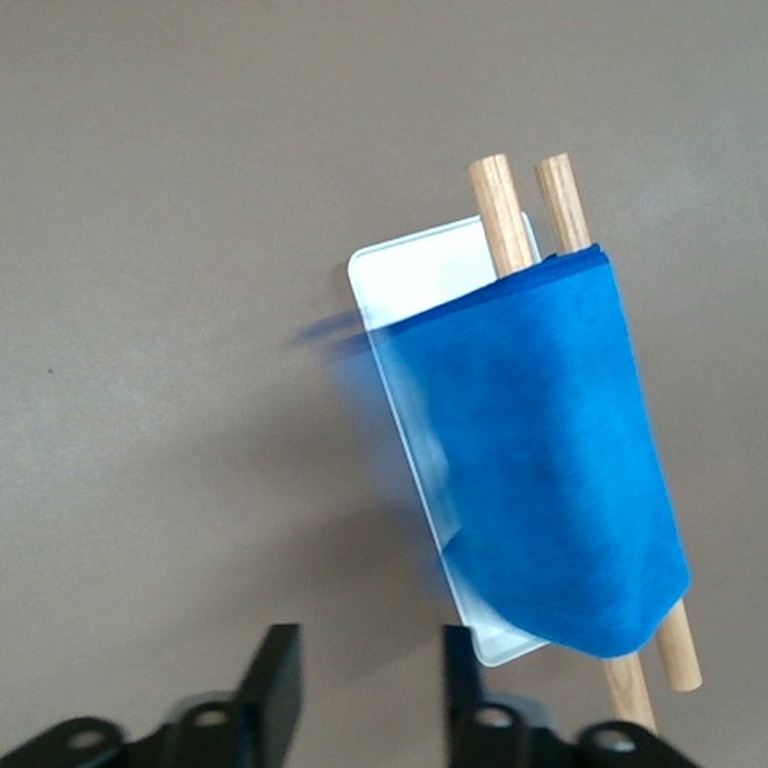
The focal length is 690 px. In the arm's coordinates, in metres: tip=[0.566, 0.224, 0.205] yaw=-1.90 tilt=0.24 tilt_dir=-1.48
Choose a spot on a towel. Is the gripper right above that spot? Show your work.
Towel: pixel (547, 460)
Spot straight below the gripper: (309, 552)
Offset right in the image ≈ 0.081 m
Offset up in the image ≈ 0.051 m
Image right, in the arm's axes = (cos(yaw), sin(yaw)) = (cos(-1.90), sin(-1.90)) = (-0.323, -0.946)
Image up, in the arm's axes = (-sin(yaw), cos(yaw)) = (0.946, -0.323)
Move = offset right × image right + offset up × image up = 0.081 × (-0.323, -0.946) + 0.051 × (0.946, -0.323) = (0.022, -0.093) m
Goal = tip + move = (0.566, 0.224) + (0.022, -0.093) = (0.588, 0.131) m
Length of the move = √(0.022² + (-0.093)²) = 0.096 m
Lined up (within 0.02 m)? 0.096 ≥ 0.02, so no
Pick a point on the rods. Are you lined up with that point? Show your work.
Rods: pixel (496, 204)
Spot straight below the gripper: (309, 552)
Offset right in the image ≈ 0.060 m
Offset up in the image ≈ 0.144 m
Image right, in the arm's axes = (cos(yaw), sin(yaw)) = (cos(-1.90), sin(-1.90)) = (-0.323, -0.946)
Image up, in the arm's axes = (-sin(yaw), cos(yaw)) = (0.946, -0.323)
Move = offset right × image right + offset up × image up = 0.060 × (-0.323, -0.946) + 0.144 × (0.946, -0.323) = (0.117, -0.103) m
Goal = tip + move = (0.566, 0.224) + (0.117, -0.103) = (0.683, 0.121) m
Length of the move = √(0.117² + (-0.103)²) = 0.156 m
Lined up (within 0.02 m)? 0.156 ≥ 0.02, so no
